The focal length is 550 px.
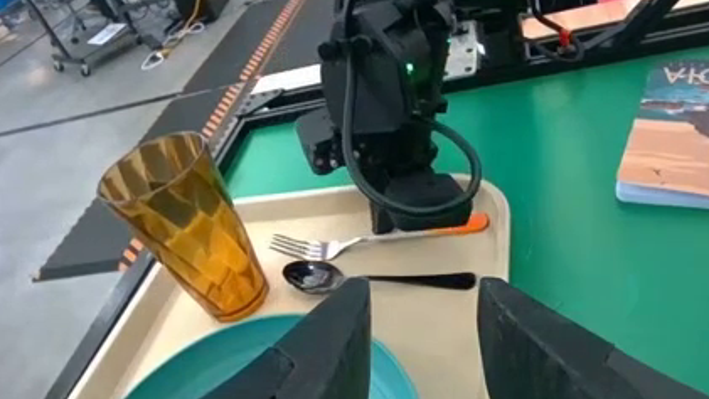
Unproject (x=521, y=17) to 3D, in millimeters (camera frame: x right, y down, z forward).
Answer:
(194, -211, 629)

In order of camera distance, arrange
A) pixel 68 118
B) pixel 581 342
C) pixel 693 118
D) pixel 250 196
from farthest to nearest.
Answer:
1. pixel 68 118
2. pixel 250 196
3. pixel 693 118
4. pixel 581 342

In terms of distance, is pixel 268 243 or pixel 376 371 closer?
pixel 376 371

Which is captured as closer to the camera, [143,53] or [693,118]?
[693,118]

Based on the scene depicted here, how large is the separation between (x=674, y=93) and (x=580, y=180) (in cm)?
14.6

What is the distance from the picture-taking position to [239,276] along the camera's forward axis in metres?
0.49

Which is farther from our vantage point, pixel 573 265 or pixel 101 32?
pixel 101 32

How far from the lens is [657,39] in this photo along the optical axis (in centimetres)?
61.4

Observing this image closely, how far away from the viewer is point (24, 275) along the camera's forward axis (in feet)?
8.17

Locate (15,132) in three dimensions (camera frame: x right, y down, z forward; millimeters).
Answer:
(-2456, -489, 4036)

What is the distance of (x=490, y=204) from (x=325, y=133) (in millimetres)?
172

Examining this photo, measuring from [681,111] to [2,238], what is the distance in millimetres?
3149

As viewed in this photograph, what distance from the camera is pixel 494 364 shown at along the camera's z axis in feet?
0.31

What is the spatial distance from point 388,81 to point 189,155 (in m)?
0.21

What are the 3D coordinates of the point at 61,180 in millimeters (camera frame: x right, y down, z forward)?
(-1661, -104, 3146)

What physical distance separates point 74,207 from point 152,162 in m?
2.67

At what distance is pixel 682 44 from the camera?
610mm

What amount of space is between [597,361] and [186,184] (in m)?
0.40

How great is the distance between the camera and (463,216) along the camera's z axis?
414 mm

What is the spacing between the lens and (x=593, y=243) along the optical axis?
446 mm

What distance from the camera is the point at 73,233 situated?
2.65m

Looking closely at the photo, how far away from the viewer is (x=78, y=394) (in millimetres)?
469

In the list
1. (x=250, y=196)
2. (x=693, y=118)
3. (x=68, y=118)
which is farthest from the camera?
(x=68, y=118)
